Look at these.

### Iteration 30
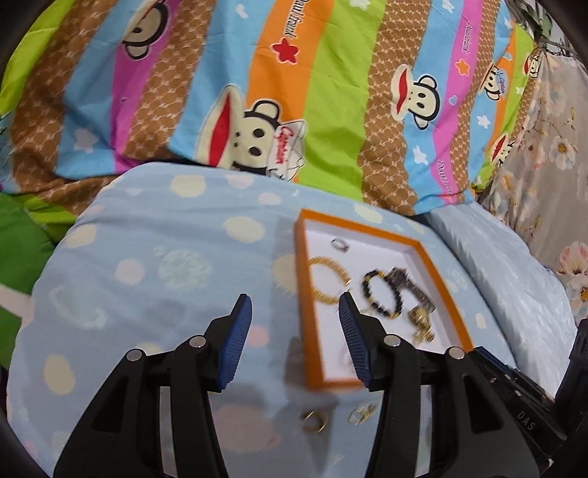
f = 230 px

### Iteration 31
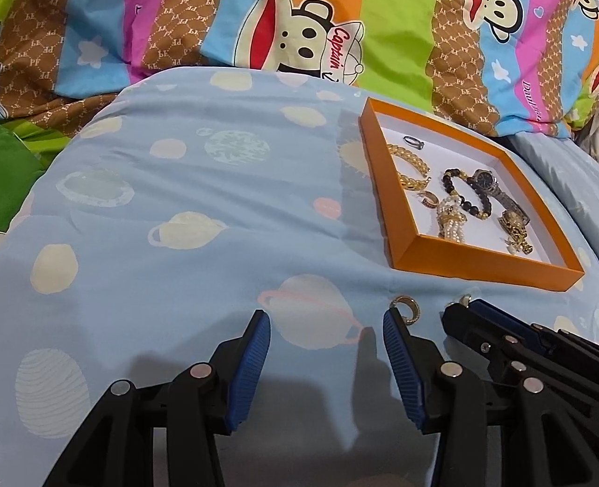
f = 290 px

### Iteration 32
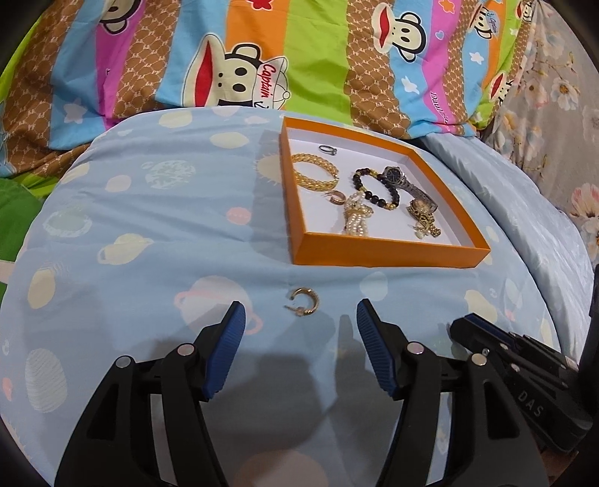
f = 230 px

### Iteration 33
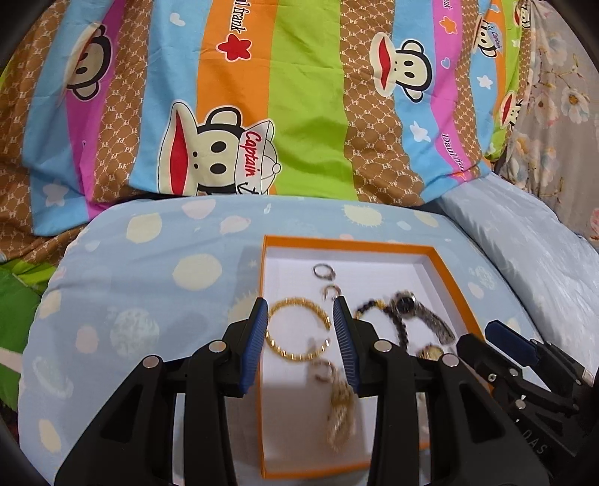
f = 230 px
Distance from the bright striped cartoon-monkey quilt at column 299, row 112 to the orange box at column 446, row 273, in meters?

0.342 metres

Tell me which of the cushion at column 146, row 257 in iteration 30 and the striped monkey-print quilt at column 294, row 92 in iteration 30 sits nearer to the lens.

the cushion

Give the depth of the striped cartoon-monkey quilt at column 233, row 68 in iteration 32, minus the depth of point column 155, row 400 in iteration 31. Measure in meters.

0.252 metres

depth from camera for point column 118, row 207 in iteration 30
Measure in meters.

0.211 metres

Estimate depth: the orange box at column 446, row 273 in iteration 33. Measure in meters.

0.226 metres

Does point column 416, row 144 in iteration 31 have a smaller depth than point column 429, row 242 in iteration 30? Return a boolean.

true

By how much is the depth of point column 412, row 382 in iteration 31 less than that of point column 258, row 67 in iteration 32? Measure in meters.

0.287 metres

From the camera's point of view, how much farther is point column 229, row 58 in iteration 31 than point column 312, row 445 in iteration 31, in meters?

0.271 metres

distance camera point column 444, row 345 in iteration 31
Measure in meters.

0.138 metres

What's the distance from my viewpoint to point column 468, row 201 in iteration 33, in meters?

0.385 metres

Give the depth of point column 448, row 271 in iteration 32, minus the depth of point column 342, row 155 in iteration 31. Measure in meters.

-0.049 metres

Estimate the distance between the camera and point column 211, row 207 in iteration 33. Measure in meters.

0.296 metres

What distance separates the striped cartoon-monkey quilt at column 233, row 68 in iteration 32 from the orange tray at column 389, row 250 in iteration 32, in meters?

0.415 metres

